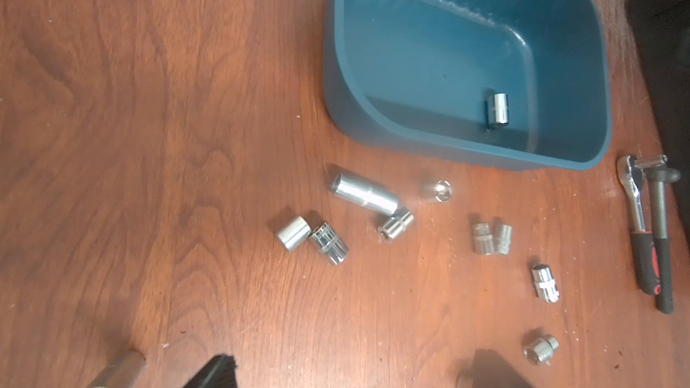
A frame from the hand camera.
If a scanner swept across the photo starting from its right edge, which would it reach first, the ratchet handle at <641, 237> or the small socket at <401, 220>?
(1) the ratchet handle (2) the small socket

1

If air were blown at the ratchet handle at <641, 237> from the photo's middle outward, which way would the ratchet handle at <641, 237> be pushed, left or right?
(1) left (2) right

2

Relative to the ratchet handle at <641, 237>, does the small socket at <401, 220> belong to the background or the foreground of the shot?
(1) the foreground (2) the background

1

